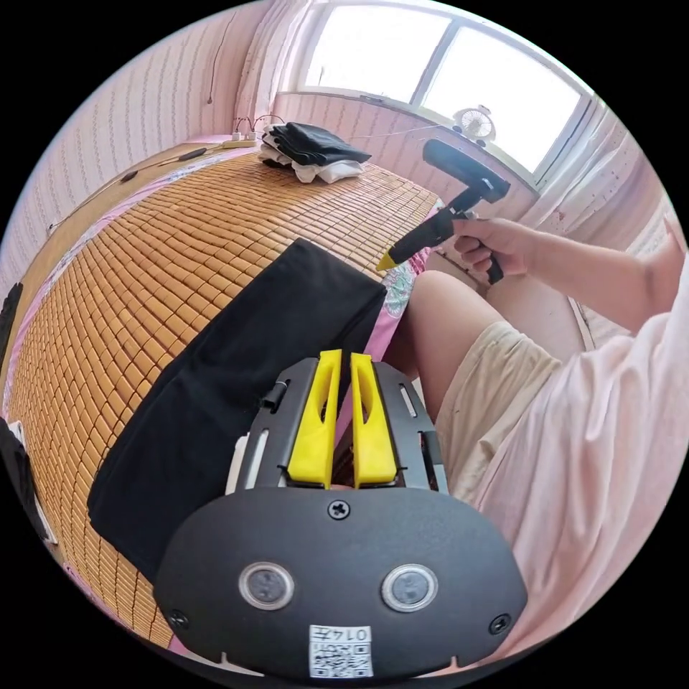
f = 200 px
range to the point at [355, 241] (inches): 15.2
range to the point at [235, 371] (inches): 8.4
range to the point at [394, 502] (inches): 1.8
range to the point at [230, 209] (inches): 14.0
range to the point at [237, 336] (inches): 9.0
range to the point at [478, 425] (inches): 7.7
